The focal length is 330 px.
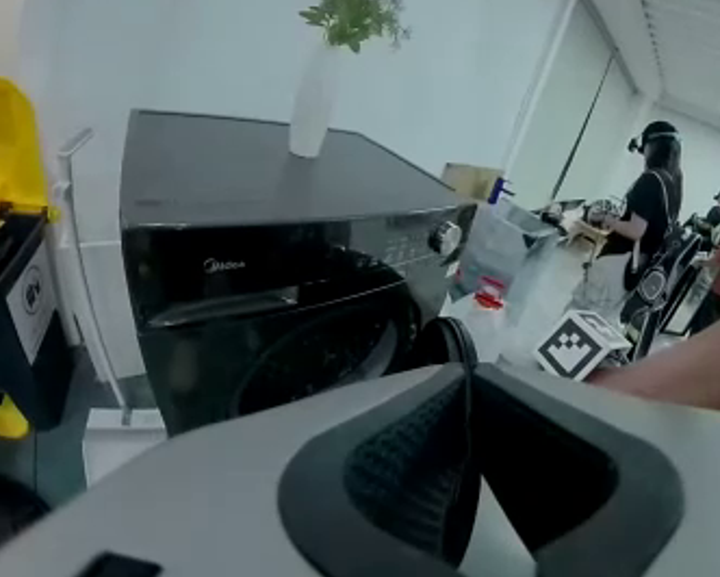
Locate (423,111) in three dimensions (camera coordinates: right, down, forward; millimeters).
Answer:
(251, -779, 1296)

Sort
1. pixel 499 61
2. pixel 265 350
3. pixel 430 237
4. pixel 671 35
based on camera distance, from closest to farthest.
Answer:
pixel 265 350, pixel 430 237, pixel 499 61, pixel 671 35

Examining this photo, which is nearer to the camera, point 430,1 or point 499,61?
point 430,1

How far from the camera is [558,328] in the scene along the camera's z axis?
12.20 inches

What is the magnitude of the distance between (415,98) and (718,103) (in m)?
5.023

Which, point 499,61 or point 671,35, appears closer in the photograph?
point 499,61

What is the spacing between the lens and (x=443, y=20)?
1025 millimetres

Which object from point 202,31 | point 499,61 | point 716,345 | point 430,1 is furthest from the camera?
point 499,61

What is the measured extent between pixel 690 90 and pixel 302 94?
18.406ft

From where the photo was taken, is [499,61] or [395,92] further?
[499,61]

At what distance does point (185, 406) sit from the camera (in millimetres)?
484

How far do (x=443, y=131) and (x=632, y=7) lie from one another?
8.398ft

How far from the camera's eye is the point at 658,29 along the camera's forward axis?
169.0cm

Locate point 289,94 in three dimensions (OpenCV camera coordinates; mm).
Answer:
(-258, -600, 962)

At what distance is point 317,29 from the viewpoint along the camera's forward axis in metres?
0.470

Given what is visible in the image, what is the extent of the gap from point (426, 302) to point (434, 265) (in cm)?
10.1

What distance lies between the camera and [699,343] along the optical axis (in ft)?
0.637

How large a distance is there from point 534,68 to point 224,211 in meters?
2.058

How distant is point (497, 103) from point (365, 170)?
1.421m

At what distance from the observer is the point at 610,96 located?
2688 mm

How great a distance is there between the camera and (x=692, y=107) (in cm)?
282.9

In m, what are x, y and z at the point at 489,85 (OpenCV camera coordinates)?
(0.630, -1.063, 1.402)

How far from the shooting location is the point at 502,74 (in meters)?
1.400
